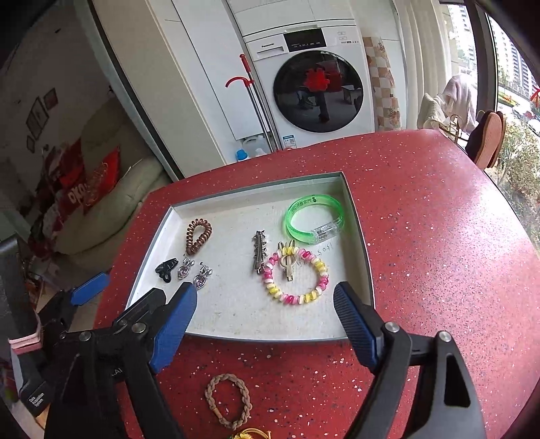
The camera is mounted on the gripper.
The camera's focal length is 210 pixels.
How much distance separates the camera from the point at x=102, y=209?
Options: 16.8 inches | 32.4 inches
32.4 inches

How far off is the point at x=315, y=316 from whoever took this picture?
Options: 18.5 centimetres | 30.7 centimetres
18.5 centimetres

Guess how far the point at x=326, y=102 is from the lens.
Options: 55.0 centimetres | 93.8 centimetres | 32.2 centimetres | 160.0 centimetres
93.8 centimetres

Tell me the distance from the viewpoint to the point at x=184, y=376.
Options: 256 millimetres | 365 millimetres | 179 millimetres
179 millimetres

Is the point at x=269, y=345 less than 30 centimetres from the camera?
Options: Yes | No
Yes

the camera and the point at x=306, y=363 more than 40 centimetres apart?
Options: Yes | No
No

